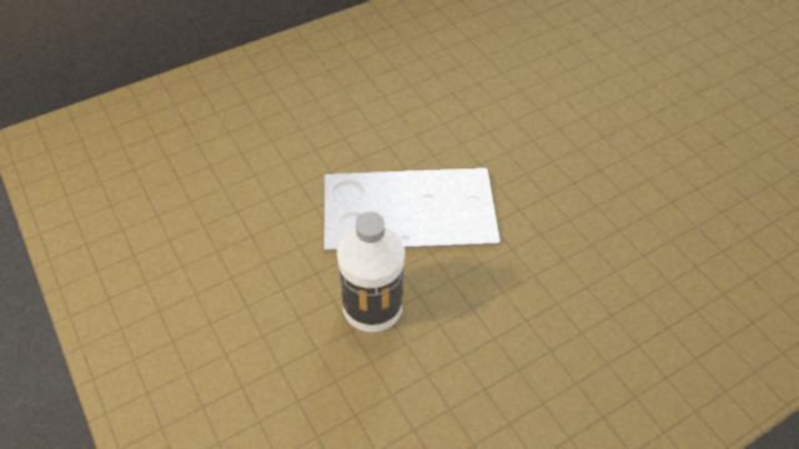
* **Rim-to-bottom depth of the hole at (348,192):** 0.5 centimetres
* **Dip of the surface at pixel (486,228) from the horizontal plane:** 0°
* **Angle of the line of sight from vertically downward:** 37°
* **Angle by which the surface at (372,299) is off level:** 90°
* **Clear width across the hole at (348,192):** 4.2 centimetres
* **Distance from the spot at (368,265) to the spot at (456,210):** 22.4 centimetres
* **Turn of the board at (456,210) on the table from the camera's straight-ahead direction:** 86°
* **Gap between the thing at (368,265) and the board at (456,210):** 4.2 centimetres
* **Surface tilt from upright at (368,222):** 90°
